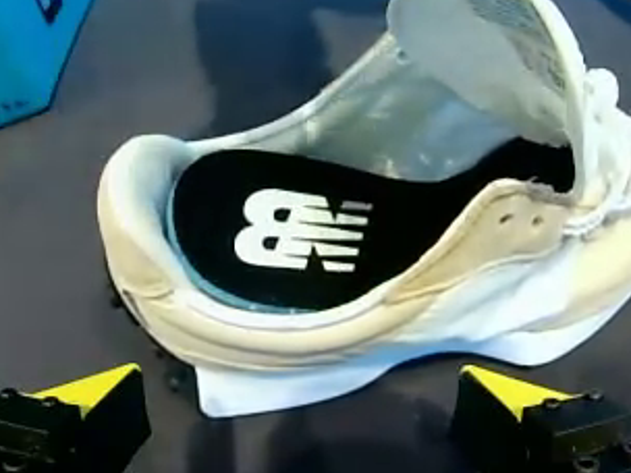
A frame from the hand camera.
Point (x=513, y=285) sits 5.4 in from the camera.
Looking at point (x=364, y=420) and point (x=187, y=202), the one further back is point (x=364, y=420).
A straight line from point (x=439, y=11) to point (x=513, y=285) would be 3.6 in long.
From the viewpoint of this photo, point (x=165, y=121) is 11.7 in away.
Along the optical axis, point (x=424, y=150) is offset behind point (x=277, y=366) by 1.6 in.
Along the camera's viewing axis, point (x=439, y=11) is 4.5 in out.
